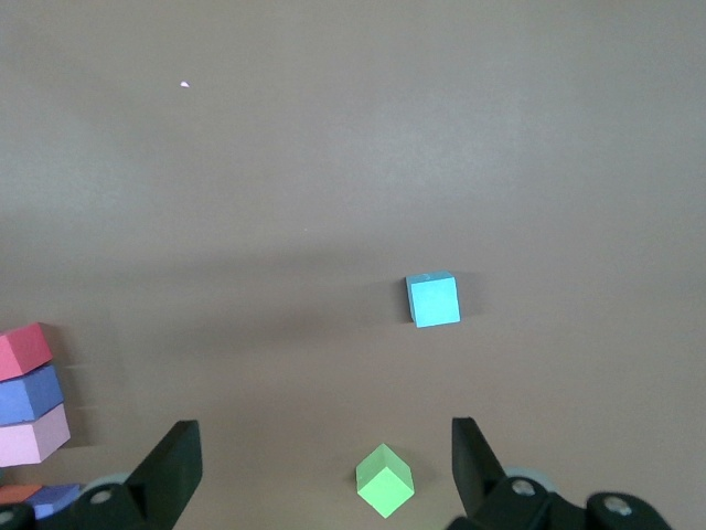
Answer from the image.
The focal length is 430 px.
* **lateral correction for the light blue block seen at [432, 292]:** Right 5 inches.
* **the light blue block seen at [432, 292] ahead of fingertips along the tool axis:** 16 inches.
